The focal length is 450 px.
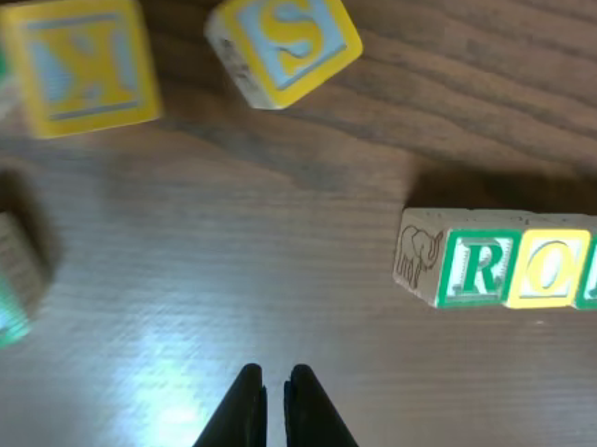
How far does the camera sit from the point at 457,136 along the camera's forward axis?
0.572 feet

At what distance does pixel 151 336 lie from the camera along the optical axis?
15.8cm

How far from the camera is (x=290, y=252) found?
166 millimetres

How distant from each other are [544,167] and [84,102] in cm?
17.6

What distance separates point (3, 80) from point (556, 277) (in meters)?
0.18

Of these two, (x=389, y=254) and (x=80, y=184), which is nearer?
(x=80, y=184)

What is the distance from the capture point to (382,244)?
177 mm

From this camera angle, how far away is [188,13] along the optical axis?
136 mm

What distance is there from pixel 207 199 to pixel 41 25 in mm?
70

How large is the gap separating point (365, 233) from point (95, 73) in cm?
10.9

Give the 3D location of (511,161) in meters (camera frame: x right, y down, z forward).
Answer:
(0.085, -0.025, 0.185)

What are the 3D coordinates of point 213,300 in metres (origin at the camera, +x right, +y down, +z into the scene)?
(-0.031, 0.029, 0.162)

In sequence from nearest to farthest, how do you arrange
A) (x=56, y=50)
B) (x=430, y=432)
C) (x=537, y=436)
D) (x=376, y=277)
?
(x=56, y=50) → (x=376, y=277) → (x=430, y=432) → (x=537, y=436)

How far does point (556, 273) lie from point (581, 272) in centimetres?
1.1

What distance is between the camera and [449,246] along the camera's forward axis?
150 millimetres

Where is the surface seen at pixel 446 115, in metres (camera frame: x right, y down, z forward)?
(0.055, -0.040, 0.171)

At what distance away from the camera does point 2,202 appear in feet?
0.43

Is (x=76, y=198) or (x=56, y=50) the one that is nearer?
(x=56, y=50)

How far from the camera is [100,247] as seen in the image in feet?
0.48

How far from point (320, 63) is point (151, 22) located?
5.5 cm

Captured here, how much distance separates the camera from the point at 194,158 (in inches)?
5.79

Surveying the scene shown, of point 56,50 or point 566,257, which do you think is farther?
point 566,257

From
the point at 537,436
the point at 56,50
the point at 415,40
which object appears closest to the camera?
the point at 56,50
